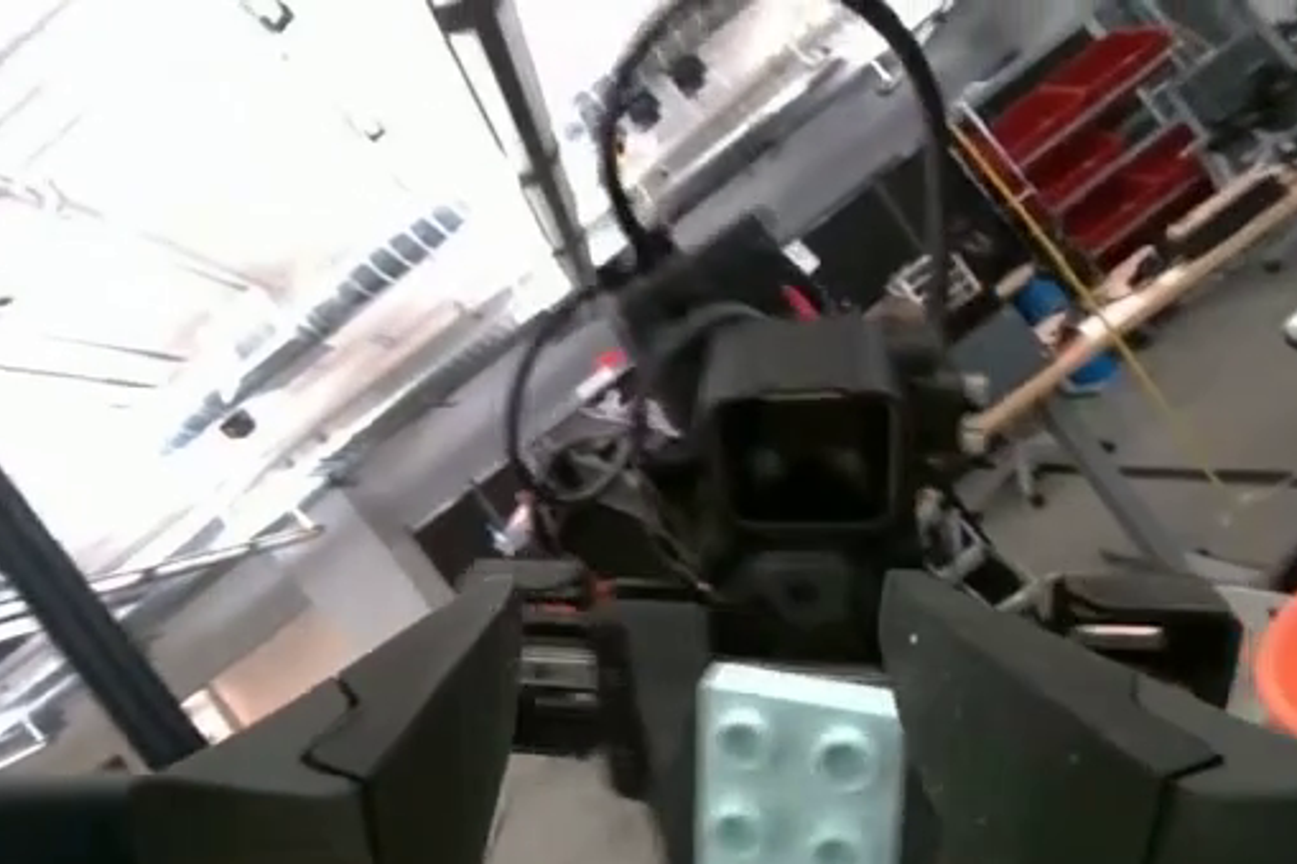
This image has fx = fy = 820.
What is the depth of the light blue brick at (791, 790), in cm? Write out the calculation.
Actual size ≈ 3.2 cm
Edges: (700, 789), (901, 793)
Apparent size = √((901 − 700)² + (793 − 789)²) = 201 px
Depth = focal length × actual size / apparent size = 820 × 3.2 / 201 = 13.1 cm
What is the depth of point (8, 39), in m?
2.248
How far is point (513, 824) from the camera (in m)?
4.022
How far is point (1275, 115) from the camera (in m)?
2.700
